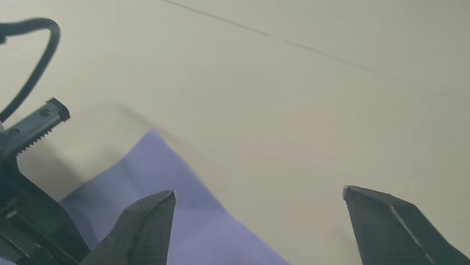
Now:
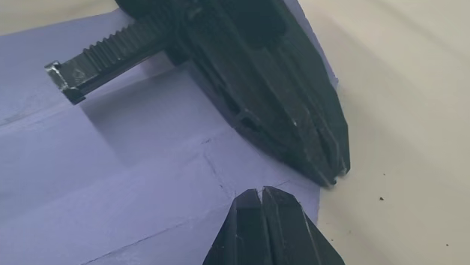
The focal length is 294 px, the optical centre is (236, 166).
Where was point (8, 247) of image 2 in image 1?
out of view
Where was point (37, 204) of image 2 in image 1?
out of view
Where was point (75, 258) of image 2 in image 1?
out of view
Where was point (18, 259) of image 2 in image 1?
out of view
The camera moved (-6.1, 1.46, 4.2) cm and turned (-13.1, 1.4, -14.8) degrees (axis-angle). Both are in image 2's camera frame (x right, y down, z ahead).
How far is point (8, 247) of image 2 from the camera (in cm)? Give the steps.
Match in image 1: out of view, so can't triangulate
Depth: about 9.0 cm
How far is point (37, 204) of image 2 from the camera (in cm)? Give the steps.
Match in image 1: out of view, so can't triangulate
Depth: about 9.7 cm
